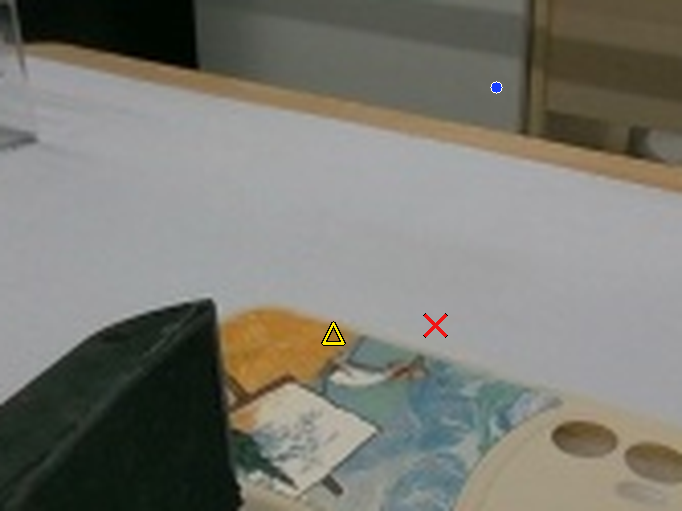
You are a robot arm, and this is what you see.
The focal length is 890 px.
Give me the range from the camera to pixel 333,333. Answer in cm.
29.3 cm
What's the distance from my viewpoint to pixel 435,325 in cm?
31.4 cm
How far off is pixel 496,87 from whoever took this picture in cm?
158.2 cm
